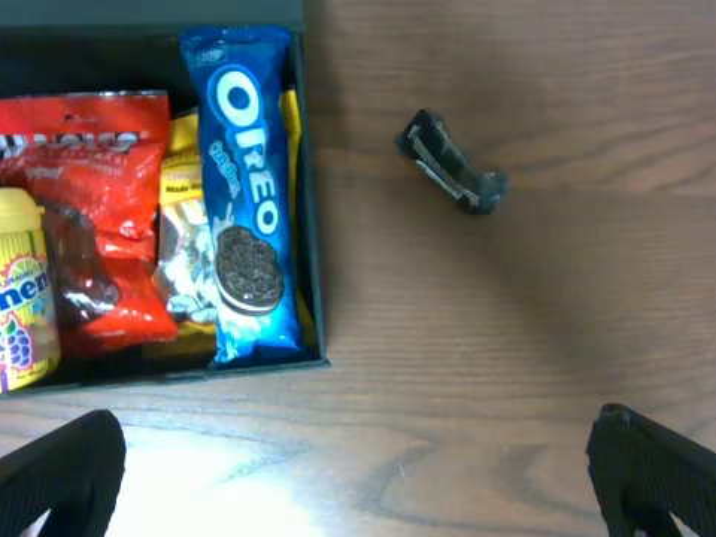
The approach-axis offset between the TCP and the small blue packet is 7.7 in.
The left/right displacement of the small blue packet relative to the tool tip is 2.5 in to the left.
